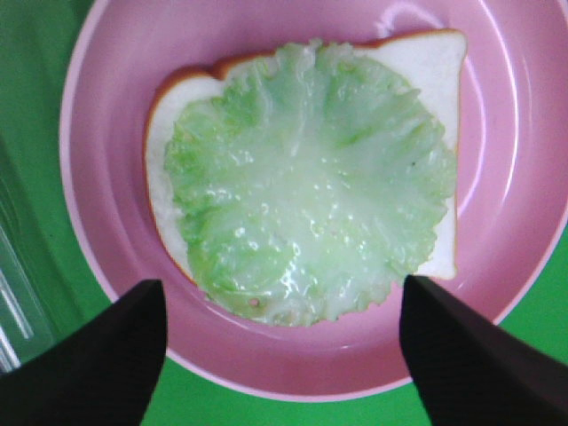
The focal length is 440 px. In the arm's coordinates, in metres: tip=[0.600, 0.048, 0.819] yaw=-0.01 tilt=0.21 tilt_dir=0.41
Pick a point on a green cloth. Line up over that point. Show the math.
Green cloth: at (38, 30)
Going straight down, the gripper lands at: (251, 230)
Offset right in the image ≈ -0.077 m
Offset up in the image ≈ 0.075 m
Image right, in the arm's axes = (cos(yaw), sin(yaw)) = (cos(-0.01), sin(-0.01)) = (1.000, -0.010)
Image up, in the arm's axes = (-sin(yaw), cos(yaw)) = (0.010, 1.000)
Move = offset right × image right + offset up × image up = -0.077 × (1.000, -0.010) + 0.075 × (0.010, 1.000) = (-0.076, 0.076) m
Goal = tip + move = (0.600, 0.048) + (-0.076, 0.076) = (0.524, 0.124) m
Distance to move = √((-0.076)² + 0.076²) = 0.107 m
Already lined up (within 0.02 m)? 0.107 ≥ 0.02, so no
